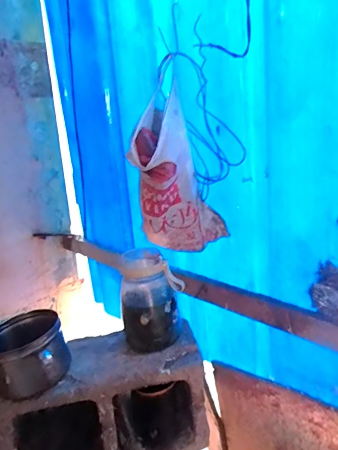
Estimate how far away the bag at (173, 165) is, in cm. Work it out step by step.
Edge pixels: (159, 85), (214, 241)
True size ≈ 32.8 cm
Size in the image = √((214 − 159)² + (241 − 85)²) = 165 px
Focal length ≈ 360 px
Depth = focal length × true size ÷ size in the image = 360 × 32.8 ÷ 165 = 71.6 cm
